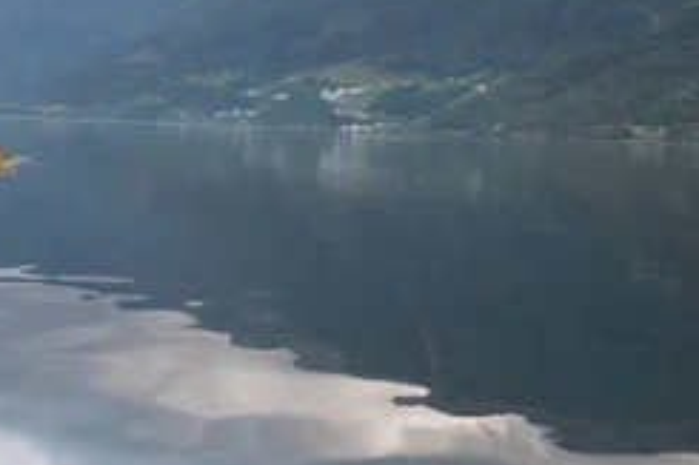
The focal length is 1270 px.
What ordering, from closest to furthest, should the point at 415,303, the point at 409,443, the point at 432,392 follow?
1. the point at 409,443
2. the point at 432,392
3. the point at 415,303

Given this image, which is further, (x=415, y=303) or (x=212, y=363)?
(x=415, y=303)

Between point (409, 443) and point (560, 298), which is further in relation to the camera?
point (560, 298)

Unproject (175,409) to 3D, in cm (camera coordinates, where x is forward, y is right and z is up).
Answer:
(2417, -336, -341)

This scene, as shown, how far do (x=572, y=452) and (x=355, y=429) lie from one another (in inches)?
156

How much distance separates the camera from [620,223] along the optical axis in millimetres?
70664

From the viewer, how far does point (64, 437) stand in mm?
21547

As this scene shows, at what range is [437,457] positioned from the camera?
21.5 m

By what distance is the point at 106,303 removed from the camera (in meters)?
37.7

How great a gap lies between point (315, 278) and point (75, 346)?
15734 mm

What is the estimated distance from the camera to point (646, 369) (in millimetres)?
29816

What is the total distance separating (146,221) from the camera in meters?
65.1

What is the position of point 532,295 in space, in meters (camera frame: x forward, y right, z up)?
(41.58, 5.91, -2.07)

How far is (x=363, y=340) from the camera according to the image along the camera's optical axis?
1285 inches

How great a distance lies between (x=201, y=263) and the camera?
1909 inches

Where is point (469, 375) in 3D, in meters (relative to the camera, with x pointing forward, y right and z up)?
(28.63, 2.69, -3.23)

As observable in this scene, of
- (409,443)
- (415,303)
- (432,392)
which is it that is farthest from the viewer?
(415,303)

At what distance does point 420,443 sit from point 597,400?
547 cm

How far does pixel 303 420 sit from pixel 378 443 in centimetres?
201

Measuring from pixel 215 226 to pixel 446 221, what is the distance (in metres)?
14.2

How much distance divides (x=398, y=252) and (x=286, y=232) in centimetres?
909

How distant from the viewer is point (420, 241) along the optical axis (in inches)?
2313
